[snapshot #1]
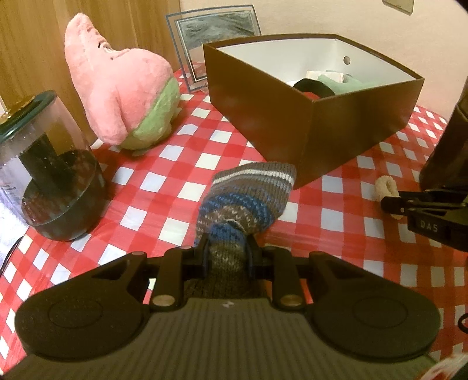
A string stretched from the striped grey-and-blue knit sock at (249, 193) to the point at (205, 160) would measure 15cm.
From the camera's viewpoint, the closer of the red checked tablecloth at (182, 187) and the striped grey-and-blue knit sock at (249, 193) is the striped grey-and-blue knit sock.
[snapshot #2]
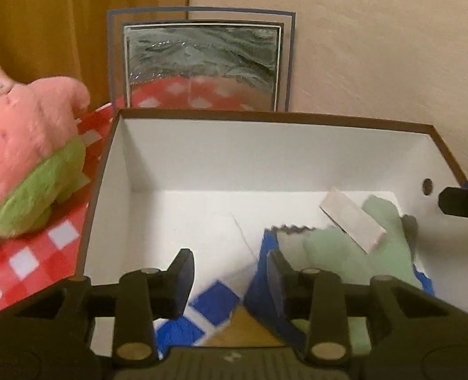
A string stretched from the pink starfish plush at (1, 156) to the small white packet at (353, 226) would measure 35cm.
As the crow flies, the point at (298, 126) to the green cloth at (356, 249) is 13cm.
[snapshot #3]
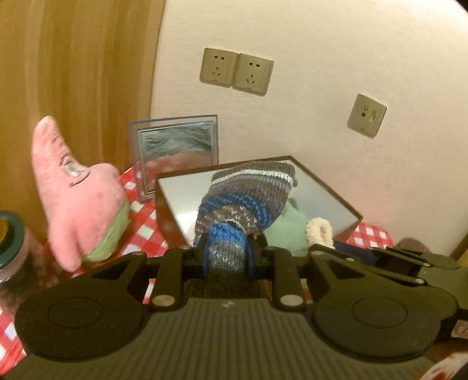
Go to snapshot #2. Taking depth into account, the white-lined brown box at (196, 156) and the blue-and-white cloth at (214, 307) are 15cm apart.
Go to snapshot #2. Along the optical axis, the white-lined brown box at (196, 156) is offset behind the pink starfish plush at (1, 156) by 10cm.
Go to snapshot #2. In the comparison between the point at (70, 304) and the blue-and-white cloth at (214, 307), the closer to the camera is the point at (70, 304).
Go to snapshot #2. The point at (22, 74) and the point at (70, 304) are 38cm apart.
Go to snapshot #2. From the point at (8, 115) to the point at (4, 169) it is 5cm.
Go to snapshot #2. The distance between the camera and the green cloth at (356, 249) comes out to 31cm.
